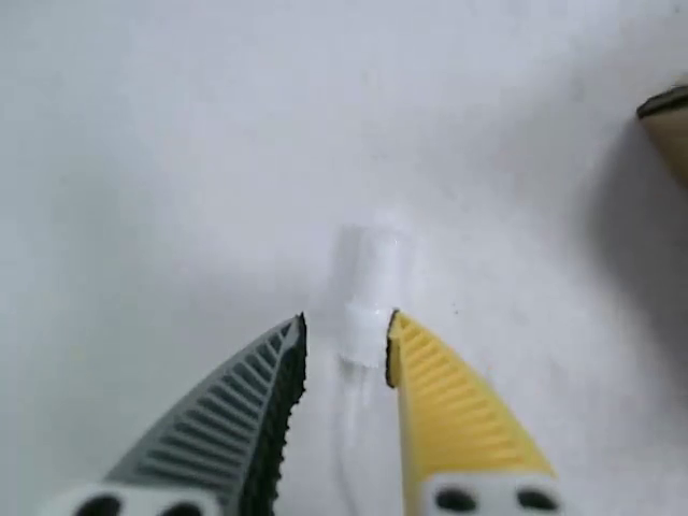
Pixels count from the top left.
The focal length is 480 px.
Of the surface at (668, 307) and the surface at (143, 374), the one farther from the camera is the surface at (143, 374).
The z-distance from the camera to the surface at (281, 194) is 18.1 centimeters.
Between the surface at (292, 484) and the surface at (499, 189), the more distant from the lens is the surface at (292, 484).
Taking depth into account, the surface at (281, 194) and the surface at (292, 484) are 11.6 centimeters apart.
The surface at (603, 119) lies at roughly 15.6 centimeters from the camera.
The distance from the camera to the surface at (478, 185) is 16.6 centimeters.
